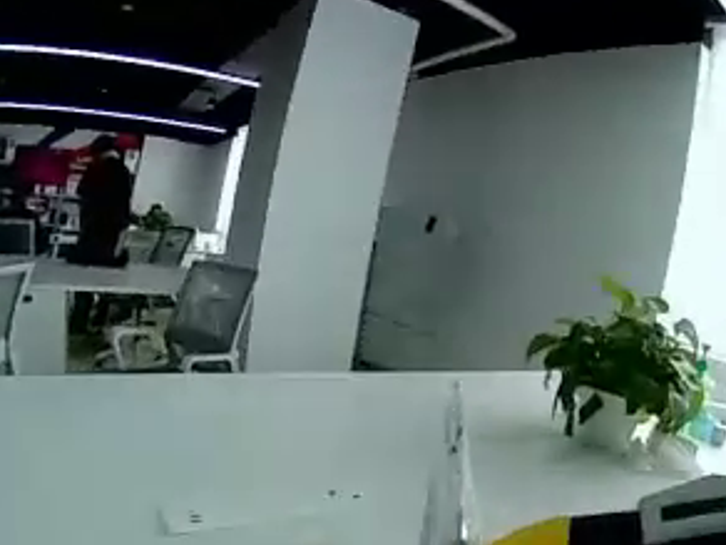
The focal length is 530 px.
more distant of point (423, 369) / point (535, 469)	Point (423, 369).
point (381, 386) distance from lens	1.23 meters.
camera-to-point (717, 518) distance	0.11 meters.
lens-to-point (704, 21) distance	2.22 meters.
